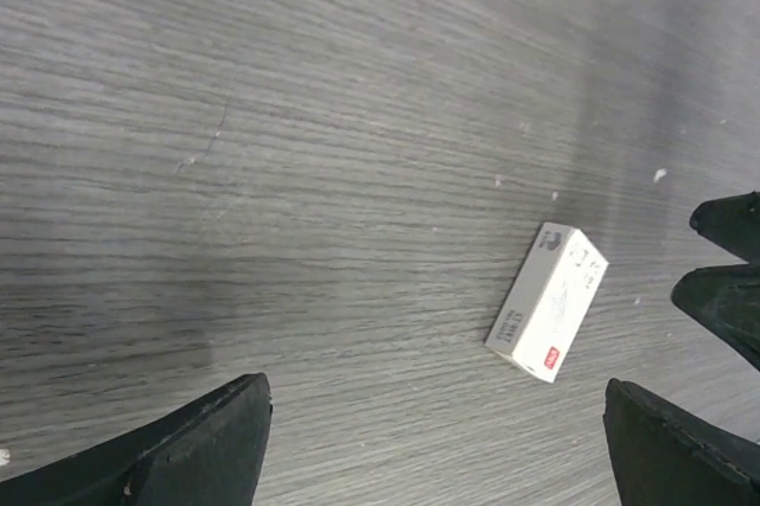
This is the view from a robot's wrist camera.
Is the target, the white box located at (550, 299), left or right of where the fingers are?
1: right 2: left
1
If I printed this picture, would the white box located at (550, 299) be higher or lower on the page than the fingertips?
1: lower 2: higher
2
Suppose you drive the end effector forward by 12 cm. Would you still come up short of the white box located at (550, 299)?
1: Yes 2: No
2
